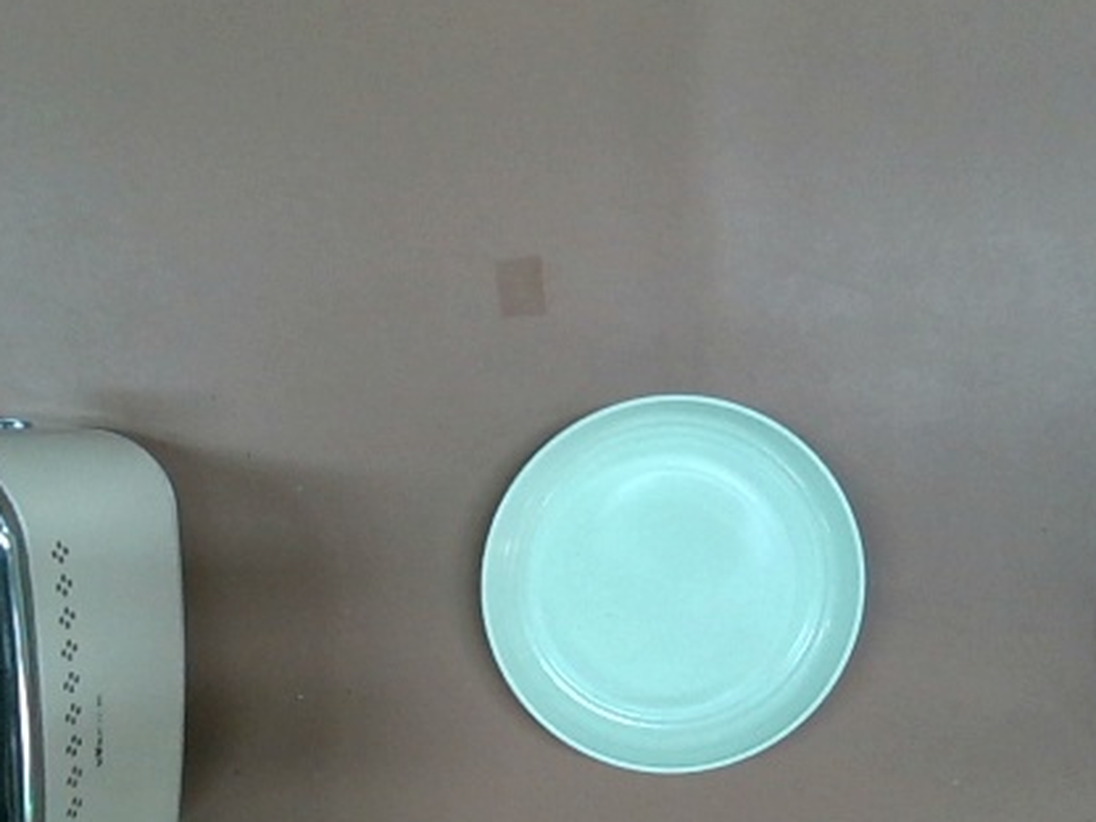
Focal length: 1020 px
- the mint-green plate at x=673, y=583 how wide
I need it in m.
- 0.200 m.
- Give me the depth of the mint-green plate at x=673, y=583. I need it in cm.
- 54.4 cm.
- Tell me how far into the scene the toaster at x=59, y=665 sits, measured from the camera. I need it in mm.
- 396 mm.
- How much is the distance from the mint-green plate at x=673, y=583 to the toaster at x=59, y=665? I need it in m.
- 0.298 m.
